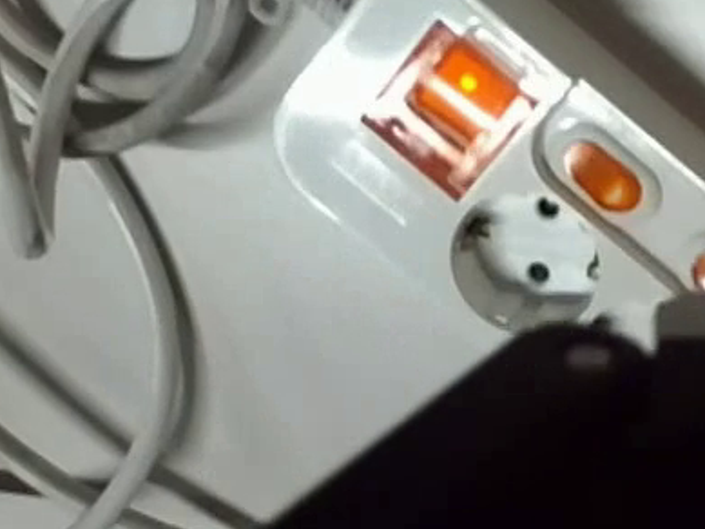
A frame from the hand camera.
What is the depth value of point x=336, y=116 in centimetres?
34.5 cm.

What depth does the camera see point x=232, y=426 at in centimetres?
44.4 cm.

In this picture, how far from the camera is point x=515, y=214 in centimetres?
35.4 cm.

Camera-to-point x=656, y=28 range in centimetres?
34.4 cm.

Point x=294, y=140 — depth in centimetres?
35.2 cm.

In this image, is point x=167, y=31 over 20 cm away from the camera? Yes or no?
Yes.

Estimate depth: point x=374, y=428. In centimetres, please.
42.5 cm.

